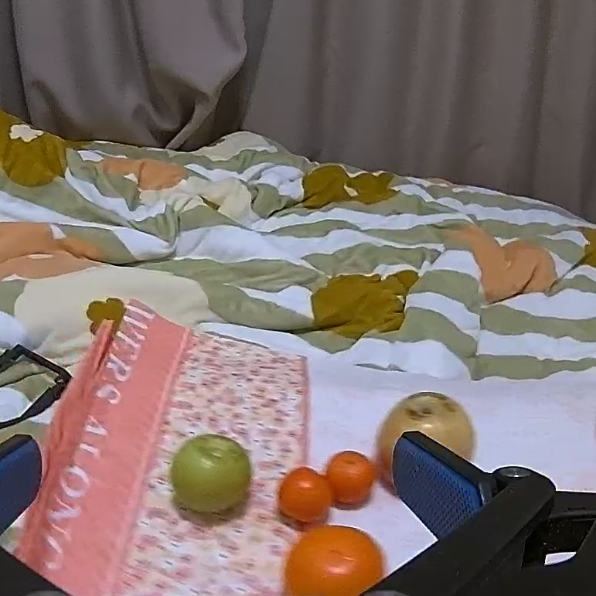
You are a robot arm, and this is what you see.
[request] What's the camera's distance to the small green fruit seen at (209, 473)?
a: 593 mm
b: 1016 mm
c: 346 mm
[reply] c
[request] What's the small green fruit seen at (209, 473)'s width?
a: 106 mm
b: 52 mm
[reply] b
